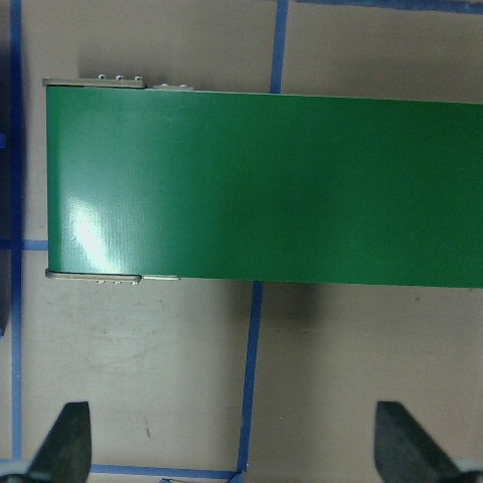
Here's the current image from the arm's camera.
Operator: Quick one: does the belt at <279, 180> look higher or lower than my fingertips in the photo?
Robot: Higher.
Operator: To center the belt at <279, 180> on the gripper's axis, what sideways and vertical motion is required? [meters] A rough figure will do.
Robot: Right 0.05 m, up 0.08 m.
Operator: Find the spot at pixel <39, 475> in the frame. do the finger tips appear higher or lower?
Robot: Higher.
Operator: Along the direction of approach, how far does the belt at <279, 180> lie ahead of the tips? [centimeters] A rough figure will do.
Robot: 23 cm.
